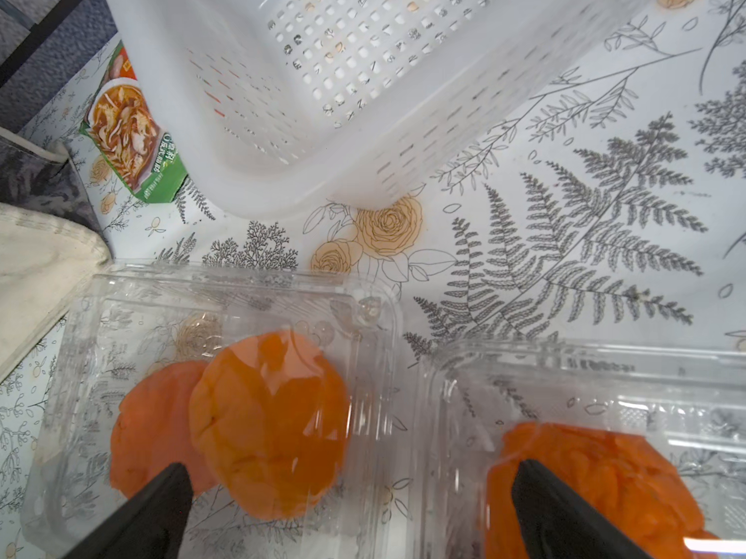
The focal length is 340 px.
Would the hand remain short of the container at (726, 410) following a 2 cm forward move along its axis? Yes
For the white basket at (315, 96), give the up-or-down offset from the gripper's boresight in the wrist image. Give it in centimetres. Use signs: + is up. 9.3
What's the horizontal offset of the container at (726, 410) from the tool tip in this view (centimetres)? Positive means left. -14.5
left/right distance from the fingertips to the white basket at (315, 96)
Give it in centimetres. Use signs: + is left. 2.2
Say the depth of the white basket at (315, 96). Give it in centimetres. 22.5
